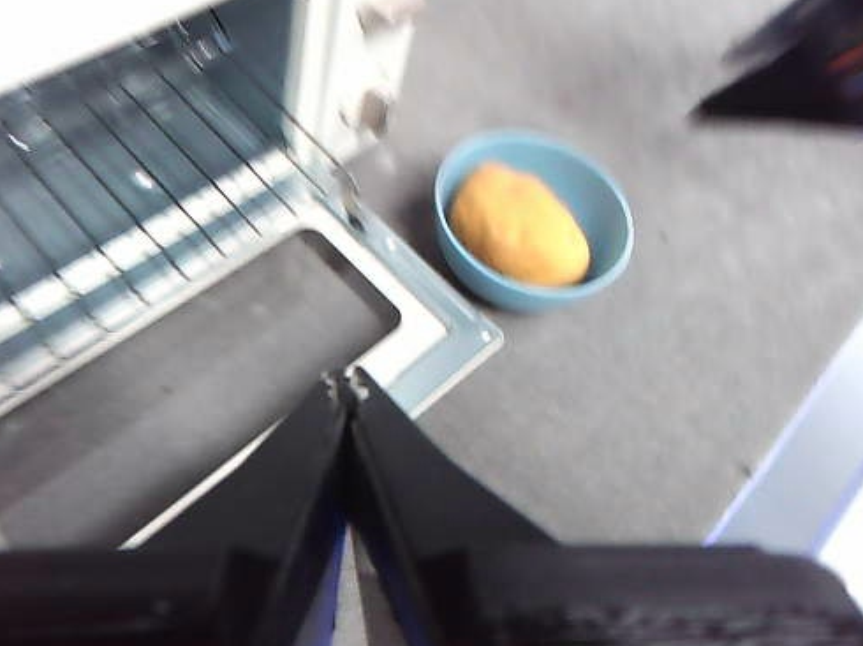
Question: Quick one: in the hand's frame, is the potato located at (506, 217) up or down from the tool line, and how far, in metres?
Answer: down 0.092

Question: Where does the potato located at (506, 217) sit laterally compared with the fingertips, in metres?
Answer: right 0.097

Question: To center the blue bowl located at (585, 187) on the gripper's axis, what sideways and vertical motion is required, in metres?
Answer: right 0.154, down 0.083

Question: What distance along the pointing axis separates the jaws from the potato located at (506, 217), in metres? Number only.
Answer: 0.357

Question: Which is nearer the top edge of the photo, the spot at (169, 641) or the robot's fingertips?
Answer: the robot's fingertips

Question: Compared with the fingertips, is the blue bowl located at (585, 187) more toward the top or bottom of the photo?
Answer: top

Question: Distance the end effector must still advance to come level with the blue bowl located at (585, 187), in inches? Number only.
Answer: 15.3

